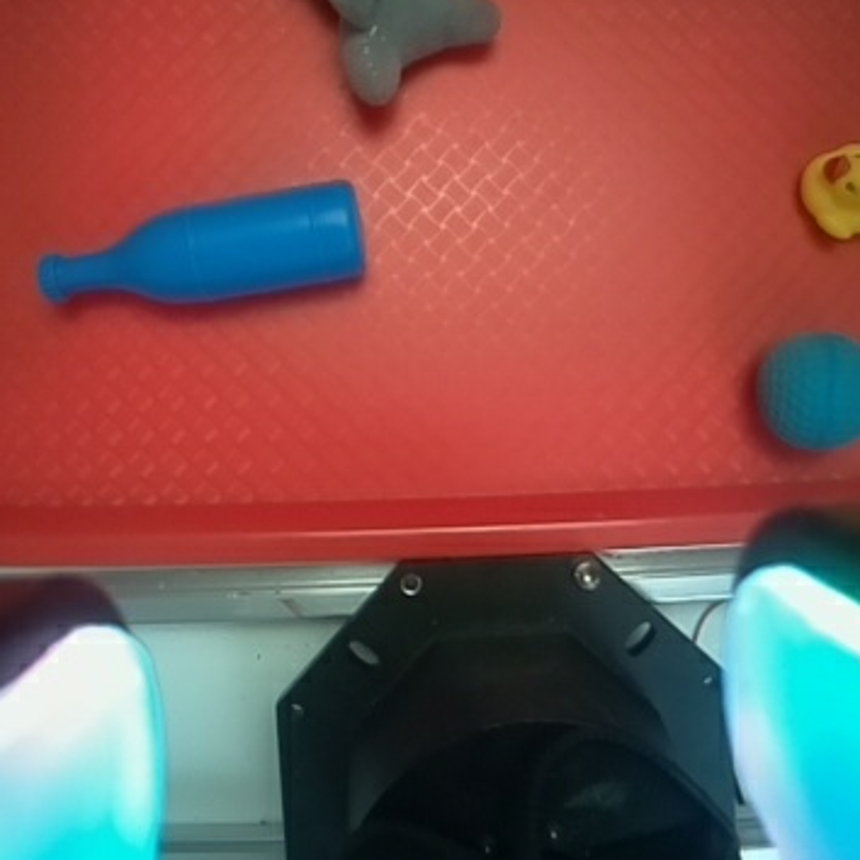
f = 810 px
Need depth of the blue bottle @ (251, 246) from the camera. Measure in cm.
approximately 25.2cm
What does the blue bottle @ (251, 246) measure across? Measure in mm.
approximately 30mm
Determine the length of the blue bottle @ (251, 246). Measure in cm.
approximately 10.9cm
